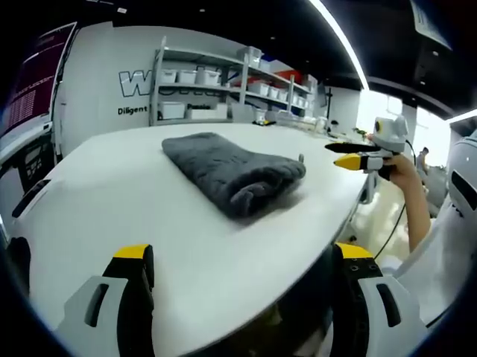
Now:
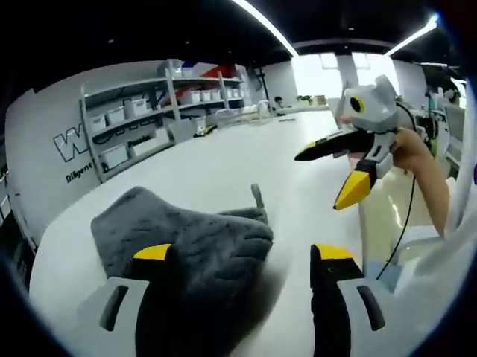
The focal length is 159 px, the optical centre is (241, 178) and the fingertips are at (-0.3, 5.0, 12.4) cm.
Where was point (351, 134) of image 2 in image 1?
[369, 146]
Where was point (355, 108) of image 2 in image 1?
[376, 129]
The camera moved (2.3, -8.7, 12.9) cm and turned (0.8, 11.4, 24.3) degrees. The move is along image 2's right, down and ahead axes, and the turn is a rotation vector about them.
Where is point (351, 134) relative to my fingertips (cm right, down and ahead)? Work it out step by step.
Same point in image 1: (369, 146)
Lens distortion: too large to triangulate
Depth by eye ~ 19.9 cm
Right of the camera ~ 17.2 cm
Down from the camera ~ -6.9 cm
Offset = (right, down, depth) - fingertips = (17.2, -6.9, 19.9) - (-0.3, 5.0, 12.4) = (17.5, -11.9, 7.5) cm
Between the fingers? no
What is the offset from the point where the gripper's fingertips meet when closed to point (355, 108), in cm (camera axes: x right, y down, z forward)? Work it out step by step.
Same point in image 1: (376, 129)
Lens distortion: too large to triangulate
Depth by eye ~ 16.1 cm
Right of the camera ~ 15.6 cm
Down from the camera ~ -9.7 cm
Offset = (right, down, depth) - fingertips = (15.6, -9.7, 16.1) - (-0.3, 5.0, 12.4) = (15.9, -14.7, 3.7) cm
Between the fingers? no
